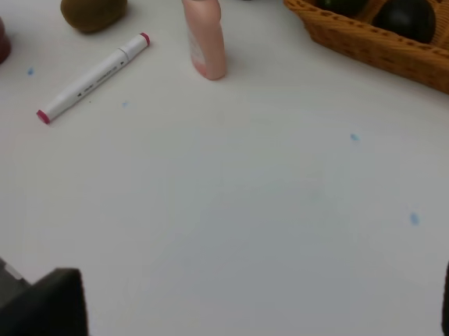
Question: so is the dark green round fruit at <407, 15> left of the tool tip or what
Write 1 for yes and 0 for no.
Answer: 0

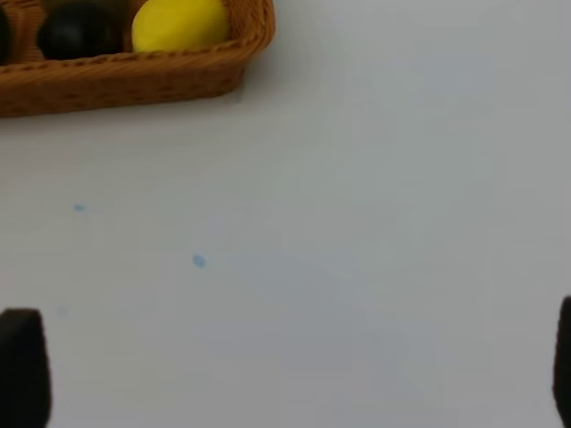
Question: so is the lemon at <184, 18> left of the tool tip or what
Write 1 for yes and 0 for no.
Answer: 1

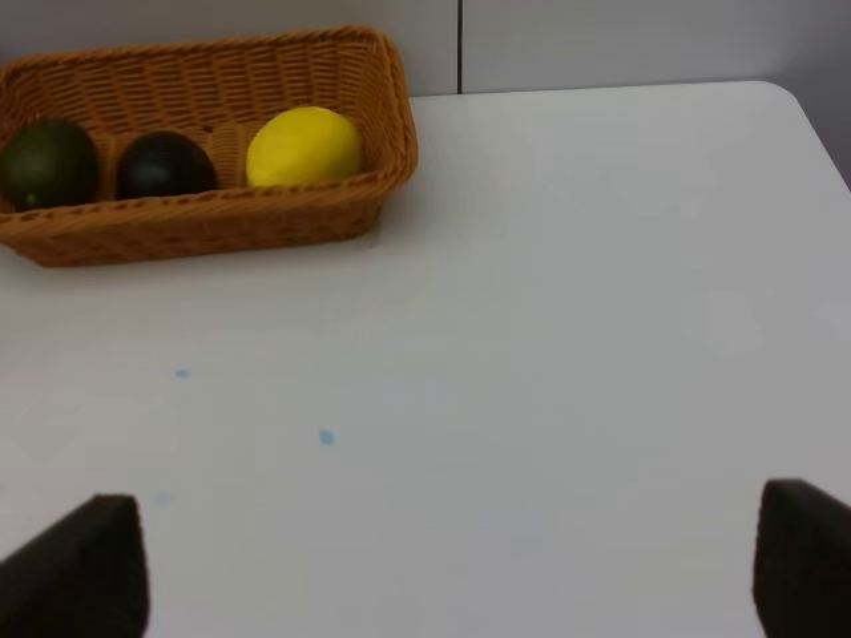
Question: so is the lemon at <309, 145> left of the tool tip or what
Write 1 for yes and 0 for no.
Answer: 1

